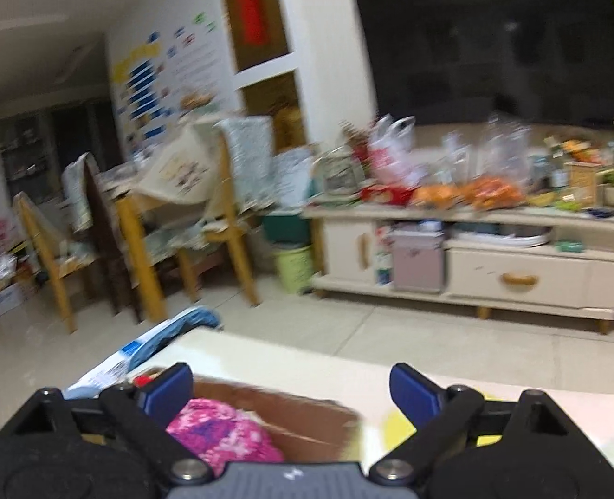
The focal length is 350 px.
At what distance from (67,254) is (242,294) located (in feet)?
3.12

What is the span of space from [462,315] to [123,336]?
1.40 meters

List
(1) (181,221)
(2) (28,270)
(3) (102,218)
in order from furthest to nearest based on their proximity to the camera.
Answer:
(2) (28,270), (1) (181,221), (3) (102,218)

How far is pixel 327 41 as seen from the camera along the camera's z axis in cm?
131.6

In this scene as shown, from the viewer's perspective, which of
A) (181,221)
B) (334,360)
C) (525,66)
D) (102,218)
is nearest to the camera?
(334,360)

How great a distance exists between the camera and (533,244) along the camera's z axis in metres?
0.94

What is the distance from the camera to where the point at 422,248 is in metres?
1.12

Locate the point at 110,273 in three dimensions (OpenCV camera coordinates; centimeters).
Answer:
(-93.9, 9.8, 145.3)

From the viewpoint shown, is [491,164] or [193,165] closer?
[491,164]

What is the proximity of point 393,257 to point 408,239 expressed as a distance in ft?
0.30

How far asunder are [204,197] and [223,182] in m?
0.11

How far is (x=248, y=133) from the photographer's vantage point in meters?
1.35

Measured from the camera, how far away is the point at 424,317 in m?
1.17

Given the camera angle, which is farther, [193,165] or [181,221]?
[181,221]

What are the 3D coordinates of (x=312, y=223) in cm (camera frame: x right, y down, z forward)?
(2.1, -10.3, 138.7)

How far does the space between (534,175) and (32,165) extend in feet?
12.79

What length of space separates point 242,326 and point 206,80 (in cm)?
132.6

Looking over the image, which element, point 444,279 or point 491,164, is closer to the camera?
point 491,164

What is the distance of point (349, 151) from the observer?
133.1cm

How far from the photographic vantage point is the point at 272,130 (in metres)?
1.60

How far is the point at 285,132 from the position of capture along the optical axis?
1.58 metres

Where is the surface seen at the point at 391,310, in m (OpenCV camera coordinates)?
(0.323, 0.228, 1.262)

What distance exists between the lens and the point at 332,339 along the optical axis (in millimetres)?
1145
